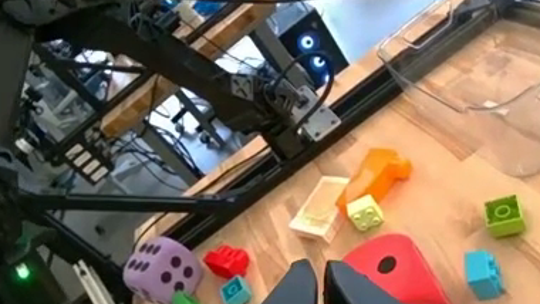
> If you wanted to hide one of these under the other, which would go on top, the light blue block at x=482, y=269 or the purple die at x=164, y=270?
The purple die
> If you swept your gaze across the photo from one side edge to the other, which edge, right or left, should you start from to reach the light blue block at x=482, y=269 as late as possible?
Left
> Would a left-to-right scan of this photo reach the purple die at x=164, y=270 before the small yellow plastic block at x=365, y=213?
Yes
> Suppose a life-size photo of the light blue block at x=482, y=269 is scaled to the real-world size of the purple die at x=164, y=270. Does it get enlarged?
Yes
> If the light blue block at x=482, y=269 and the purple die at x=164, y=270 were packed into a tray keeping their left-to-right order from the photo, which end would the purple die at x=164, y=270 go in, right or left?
Left
